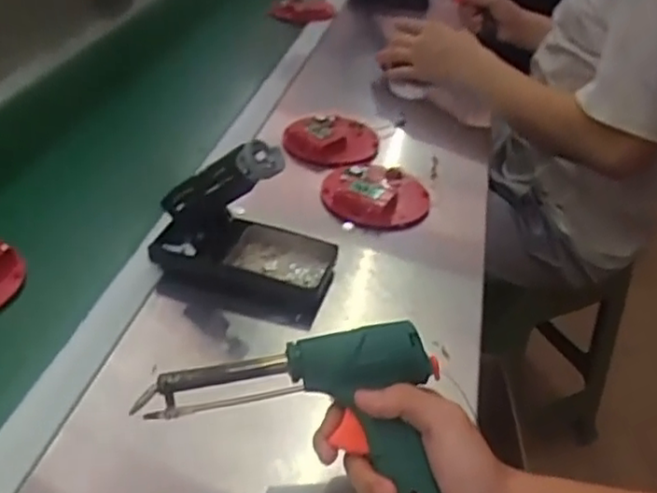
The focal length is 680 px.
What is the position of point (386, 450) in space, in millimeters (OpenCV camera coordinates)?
(36, 126, 421)

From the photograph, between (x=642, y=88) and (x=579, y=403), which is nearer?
(x=642, y=88)

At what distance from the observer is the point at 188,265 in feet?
2.102

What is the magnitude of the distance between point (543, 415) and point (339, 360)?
3.066ft

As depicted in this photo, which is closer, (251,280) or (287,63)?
(251,280)

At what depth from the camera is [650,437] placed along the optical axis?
1.695 m

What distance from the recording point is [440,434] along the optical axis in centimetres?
41.6

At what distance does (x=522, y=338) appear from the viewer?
114.8 cm

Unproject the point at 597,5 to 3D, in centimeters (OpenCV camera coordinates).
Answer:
(34.5, -30.9, 87.3)

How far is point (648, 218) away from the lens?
981 millimetres

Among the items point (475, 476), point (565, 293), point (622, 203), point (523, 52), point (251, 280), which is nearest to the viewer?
point (475, 476)

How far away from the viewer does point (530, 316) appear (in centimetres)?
112.2

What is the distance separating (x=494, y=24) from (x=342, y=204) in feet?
2.030

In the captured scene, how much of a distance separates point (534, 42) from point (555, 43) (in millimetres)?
342

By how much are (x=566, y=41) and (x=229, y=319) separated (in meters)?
0.625

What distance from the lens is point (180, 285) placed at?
25.25 inches

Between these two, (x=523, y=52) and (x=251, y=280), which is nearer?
(x=251, y=280)

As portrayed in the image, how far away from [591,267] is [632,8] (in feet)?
1.244

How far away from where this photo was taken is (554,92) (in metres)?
0.977

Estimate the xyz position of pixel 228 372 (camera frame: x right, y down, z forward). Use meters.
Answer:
(-0.066, 0.082, 0.447)

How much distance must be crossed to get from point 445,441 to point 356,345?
0.081 metres

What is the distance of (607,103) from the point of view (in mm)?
808

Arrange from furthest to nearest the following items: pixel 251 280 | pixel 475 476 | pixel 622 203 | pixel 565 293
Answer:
pixel 565 293 > pixel 622 203 > pixel 251 280 > pixel 475 476
